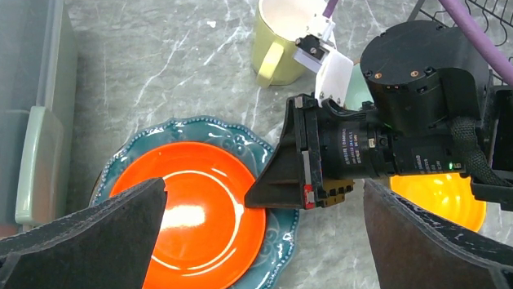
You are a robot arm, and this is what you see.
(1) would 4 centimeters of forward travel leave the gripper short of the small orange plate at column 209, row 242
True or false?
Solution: True
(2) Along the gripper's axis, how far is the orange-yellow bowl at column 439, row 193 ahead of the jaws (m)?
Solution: Still 0.155 meters.
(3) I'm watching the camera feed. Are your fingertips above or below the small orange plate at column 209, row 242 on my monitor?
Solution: In the frame, the fingertips are above the small orange plate at column 209, row 242.
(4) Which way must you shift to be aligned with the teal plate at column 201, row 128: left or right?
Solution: My answer: left.
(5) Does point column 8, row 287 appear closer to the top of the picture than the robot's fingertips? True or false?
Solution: False.
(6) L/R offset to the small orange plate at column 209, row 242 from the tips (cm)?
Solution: From here, 6.1 centimeters left.
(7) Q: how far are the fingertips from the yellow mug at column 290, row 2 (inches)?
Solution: Around 12.4 inches to the yellow mug at column 290, row 2.
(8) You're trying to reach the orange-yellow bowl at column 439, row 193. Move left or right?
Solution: Right, no doubt.
